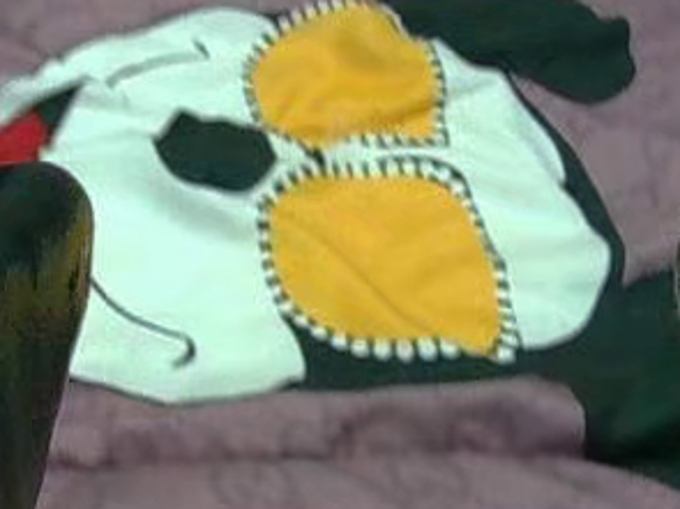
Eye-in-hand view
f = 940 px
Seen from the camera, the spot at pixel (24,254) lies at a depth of 3 inches.
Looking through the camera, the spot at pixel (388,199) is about 11 inches away.
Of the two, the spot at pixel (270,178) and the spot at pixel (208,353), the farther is the spot at pixel (270,178).
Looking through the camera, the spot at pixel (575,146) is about 12 inches away.
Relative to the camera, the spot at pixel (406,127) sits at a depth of 12 inches.
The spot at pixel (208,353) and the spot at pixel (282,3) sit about 7 inches from each other.
